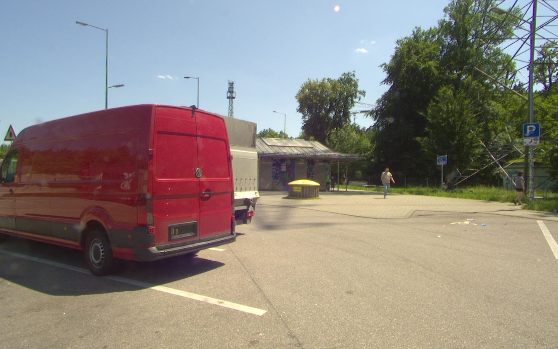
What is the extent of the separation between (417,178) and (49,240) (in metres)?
50.2

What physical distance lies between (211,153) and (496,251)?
599 centimetres

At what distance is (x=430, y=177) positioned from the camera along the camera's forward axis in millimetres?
50573

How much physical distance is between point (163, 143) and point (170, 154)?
192 millimetres

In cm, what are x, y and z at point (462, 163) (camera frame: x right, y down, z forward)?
(1621, -97, 3254)

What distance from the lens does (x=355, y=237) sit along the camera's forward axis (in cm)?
898

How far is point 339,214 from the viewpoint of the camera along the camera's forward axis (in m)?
14.5

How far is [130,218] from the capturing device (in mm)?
4866

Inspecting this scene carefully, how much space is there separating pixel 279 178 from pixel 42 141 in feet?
77.1

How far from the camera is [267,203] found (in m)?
19.3

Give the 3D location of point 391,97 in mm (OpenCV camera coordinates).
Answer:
(16434, -10884, 53282)

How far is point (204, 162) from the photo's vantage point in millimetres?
5566

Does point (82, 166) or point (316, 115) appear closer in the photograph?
point (82, 166)

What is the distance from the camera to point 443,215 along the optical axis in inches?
571

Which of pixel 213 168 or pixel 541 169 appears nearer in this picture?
pixel 213 168

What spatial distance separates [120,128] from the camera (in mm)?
5174

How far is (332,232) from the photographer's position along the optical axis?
972cm

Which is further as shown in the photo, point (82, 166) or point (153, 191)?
point (82, 166)

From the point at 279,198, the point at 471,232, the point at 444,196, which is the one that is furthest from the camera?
the point at 444,196

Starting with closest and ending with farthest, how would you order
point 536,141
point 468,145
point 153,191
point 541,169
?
point 153,191 < point 536,141 < point 468,145 < point 541,169

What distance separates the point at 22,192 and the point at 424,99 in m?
53.2

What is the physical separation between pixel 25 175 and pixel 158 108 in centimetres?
392

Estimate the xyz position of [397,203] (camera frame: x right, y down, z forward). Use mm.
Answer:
(6319, 1487, 19450)
